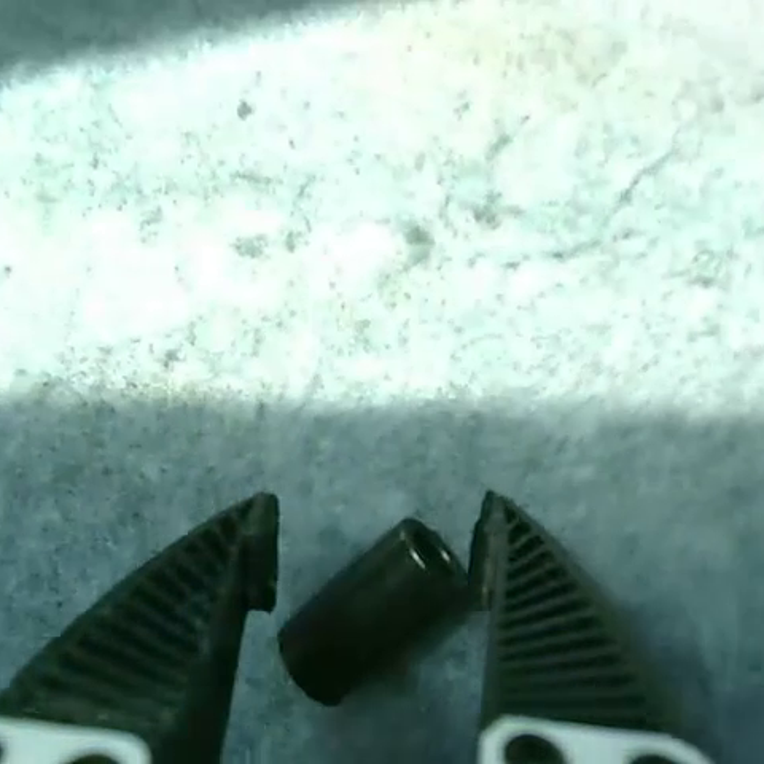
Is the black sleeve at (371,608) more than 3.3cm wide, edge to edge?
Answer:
No
